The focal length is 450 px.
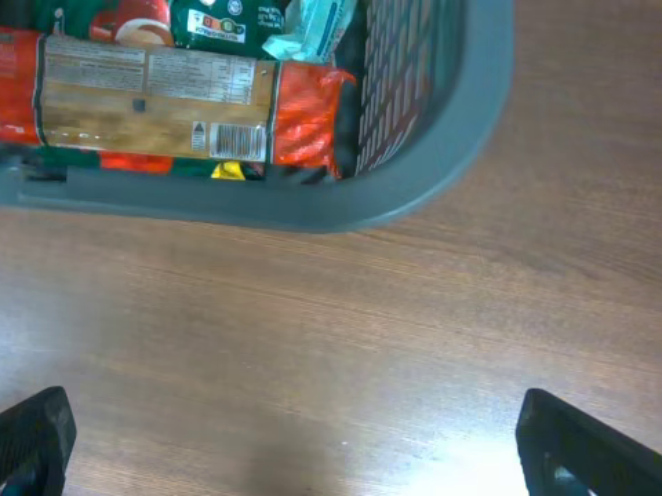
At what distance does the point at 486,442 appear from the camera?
0.422 meters

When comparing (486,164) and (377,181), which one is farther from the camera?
(486,164)

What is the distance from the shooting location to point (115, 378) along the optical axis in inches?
16.57

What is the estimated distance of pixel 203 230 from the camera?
43.4 centimetres

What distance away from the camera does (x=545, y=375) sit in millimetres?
427

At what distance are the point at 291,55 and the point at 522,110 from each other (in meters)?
0.235

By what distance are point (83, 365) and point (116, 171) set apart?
346mm

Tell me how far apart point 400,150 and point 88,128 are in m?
0.280

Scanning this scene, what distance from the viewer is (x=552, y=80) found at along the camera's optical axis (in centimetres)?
45.2

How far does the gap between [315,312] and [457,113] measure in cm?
29.6

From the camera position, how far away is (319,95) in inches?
13.54

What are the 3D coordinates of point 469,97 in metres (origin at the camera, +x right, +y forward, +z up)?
(0.048, 0.161, 0.053)

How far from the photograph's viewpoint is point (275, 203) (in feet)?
0.512

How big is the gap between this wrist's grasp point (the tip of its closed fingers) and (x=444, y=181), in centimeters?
9.8

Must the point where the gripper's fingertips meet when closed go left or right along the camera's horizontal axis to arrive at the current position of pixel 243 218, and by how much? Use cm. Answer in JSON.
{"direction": "left", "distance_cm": 2.3}

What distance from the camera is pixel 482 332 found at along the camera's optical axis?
430mm

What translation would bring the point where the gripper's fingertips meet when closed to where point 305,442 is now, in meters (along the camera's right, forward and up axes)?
(-0.017, 0.325, -0.149)

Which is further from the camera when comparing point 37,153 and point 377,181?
point 37,153

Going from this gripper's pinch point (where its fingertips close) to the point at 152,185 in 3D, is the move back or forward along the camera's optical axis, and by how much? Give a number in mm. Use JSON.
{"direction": "forward", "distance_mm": 60}

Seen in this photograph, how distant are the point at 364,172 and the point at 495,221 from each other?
315mm

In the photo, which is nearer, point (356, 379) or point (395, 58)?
point (395, 58)

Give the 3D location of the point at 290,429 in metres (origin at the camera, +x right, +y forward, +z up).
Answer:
(-0.039, 0.420, -0.171)

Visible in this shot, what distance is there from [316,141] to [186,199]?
20.9cm

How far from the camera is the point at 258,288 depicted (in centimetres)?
43.0

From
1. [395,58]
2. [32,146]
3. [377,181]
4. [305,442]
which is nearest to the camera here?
[377,181]

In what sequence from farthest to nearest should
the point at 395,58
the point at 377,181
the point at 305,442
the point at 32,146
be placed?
the point at 305,442 → the point at 32,146 → the point at 395,58 → the point at 377,181

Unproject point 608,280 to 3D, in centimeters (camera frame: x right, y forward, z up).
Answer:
(25.8, 43.6, -3.0)
